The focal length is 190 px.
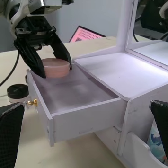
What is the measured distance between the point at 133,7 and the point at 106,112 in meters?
0.23

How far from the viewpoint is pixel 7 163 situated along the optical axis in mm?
72

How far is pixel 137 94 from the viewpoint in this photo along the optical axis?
0.25 m

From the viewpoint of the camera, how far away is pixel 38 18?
29.6 centimetres

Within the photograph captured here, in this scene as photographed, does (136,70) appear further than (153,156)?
Yes

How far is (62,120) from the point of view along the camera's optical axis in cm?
21.4

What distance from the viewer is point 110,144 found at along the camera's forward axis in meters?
0.29

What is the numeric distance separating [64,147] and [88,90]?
0.351 ft

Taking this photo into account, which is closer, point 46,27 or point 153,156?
point 153,156

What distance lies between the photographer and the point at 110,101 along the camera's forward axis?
239 mm

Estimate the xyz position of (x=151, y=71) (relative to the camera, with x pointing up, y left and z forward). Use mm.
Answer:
(20, -110, 317)

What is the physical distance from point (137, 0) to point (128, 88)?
195mm

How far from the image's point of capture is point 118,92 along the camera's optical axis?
9.92 inches

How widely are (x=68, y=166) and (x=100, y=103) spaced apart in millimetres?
116

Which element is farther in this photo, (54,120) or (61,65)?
(61,65)

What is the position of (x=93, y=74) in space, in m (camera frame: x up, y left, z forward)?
(0.015, -0.013, 0.299)

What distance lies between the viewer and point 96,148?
30.6 centimetres

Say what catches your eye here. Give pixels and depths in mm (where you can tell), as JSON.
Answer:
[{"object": "small gold knob", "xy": [31, 102]}, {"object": "drawer", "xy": [75, 102], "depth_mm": 310}]
